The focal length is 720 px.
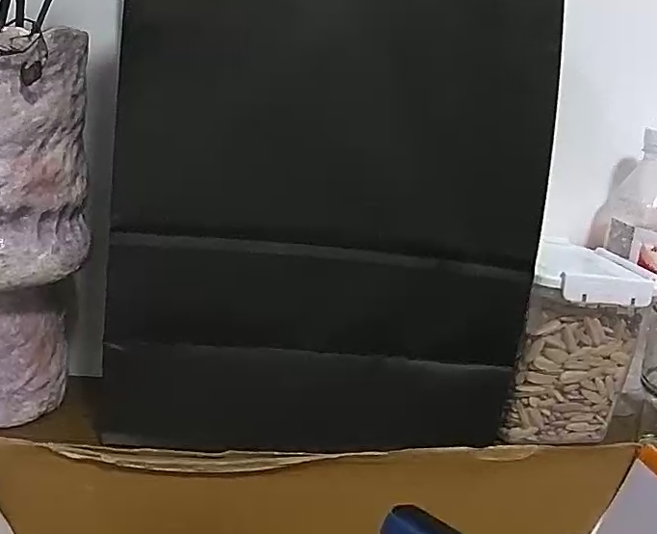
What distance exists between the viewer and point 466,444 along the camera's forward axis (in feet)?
1.528

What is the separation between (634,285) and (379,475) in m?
0.259

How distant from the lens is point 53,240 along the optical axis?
1.281 ft

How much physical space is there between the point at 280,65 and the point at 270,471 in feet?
0.722

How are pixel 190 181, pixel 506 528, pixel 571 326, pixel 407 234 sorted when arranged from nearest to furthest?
pixel 506 528 → pixel 190 181 → pixel 407 234 → pixel 571 326

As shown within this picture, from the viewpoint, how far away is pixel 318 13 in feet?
1.275

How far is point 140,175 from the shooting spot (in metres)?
0.387

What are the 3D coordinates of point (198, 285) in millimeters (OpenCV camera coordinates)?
(-74, 11, 408)

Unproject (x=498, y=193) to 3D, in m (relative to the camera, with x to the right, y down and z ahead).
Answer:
(0.103, -0.045, 0.425)

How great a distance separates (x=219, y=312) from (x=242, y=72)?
13.8 centimetres

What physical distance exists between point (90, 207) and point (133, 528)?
22.6 cm

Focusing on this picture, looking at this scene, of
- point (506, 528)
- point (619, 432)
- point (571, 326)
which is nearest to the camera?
point (506, 528)

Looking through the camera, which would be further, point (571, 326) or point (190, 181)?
point (571, 326)

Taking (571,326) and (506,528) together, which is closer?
(506,528)

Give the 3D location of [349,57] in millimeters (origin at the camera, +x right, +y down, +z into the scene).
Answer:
(15, -118, 397)

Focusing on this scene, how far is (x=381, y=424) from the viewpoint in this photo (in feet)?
1.478

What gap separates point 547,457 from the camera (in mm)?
331

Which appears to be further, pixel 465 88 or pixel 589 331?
pixel 589 331

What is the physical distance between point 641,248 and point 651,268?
1.8cm

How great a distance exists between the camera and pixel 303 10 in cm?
38.7

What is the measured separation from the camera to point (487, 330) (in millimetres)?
449

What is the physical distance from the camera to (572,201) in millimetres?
576

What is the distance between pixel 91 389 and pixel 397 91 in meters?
0.286
